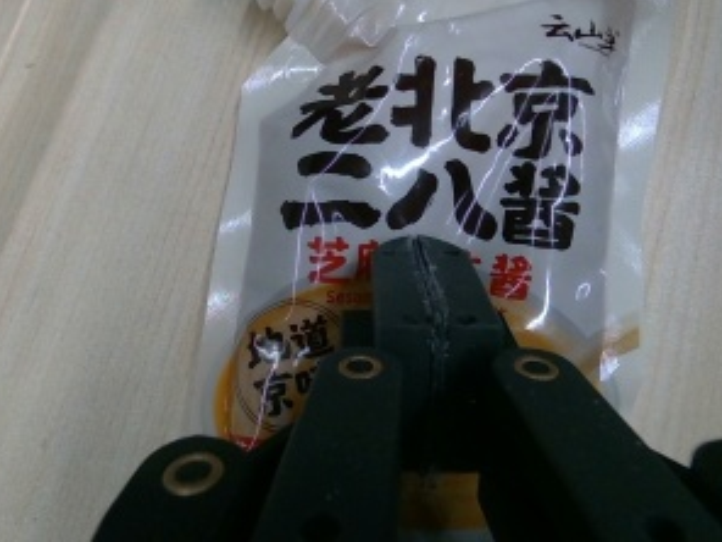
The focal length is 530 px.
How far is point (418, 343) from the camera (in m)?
0.073
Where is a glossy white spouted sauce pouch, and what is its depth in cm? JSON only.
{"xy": [459, 133], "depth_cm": 10.2}
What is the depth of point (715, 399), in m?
0.113
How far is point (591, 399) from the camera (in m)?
0.064
